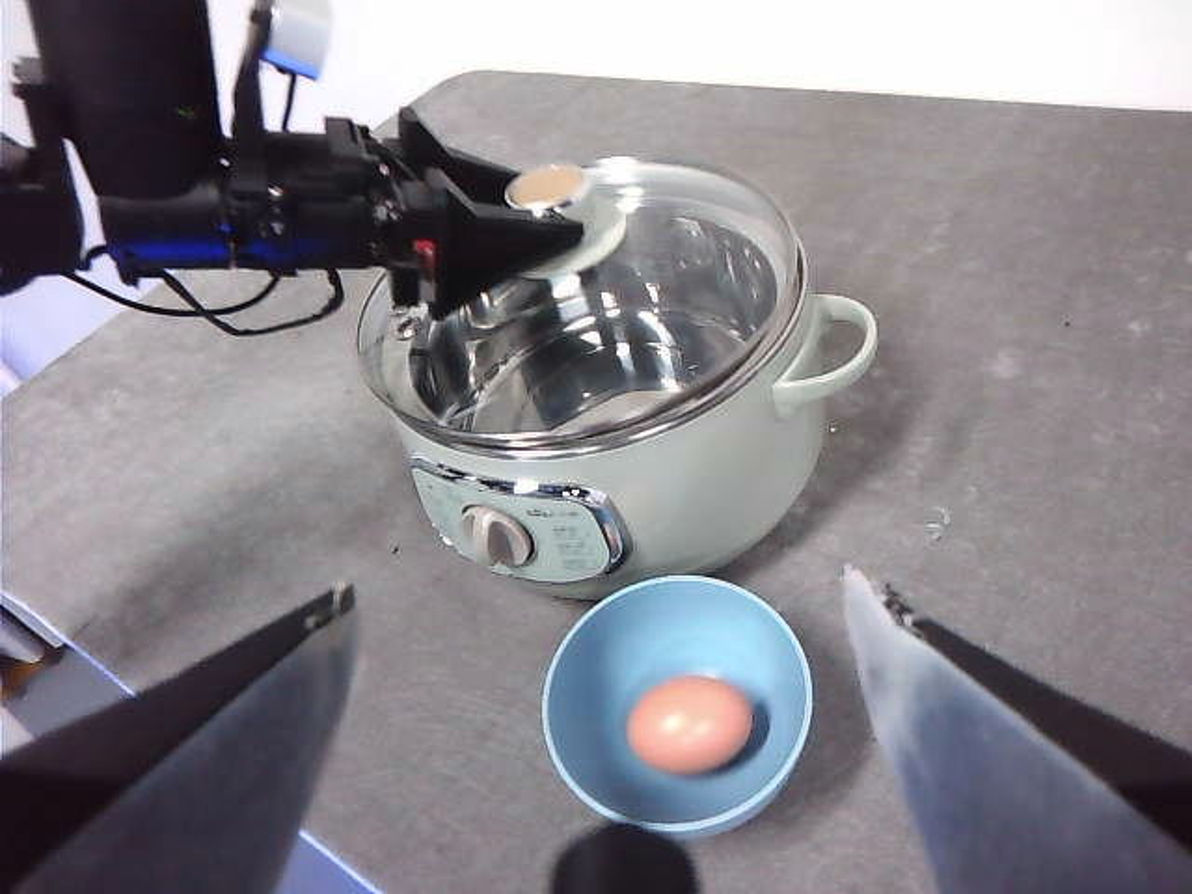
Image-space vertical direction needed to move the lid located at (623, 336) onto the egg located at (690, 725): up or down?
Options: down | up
down

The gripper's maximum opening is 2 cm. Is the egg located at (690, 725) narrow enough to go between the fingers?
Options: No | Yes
No

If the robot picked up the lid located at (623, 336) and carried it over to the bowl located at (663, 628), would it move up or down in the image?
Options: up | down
down

